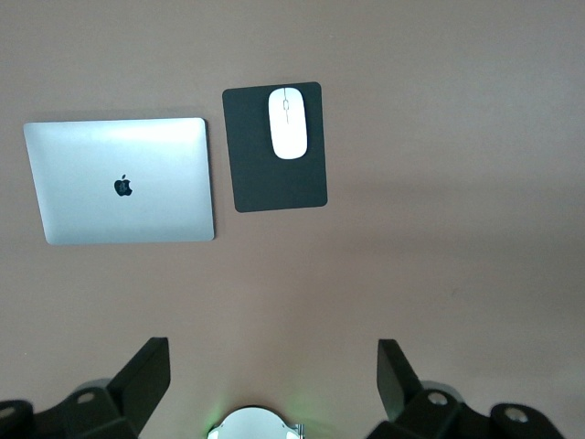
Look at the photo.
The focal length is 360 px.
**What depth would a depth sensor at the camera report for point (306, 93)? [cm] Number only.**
58.5

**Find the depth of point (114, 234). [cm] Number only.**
63.3

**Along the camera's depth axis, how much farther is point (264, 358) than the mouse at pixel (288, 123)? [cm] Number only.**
11.8

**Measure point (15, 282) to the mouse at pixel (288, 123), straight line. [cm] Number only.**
58.5

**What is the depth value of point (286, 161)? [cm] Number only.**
61.1

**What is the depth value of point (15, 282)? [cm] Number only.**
65.5

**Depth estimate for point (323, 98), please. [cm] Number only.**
58.8

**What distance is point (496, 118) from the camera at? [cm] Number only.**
59.9

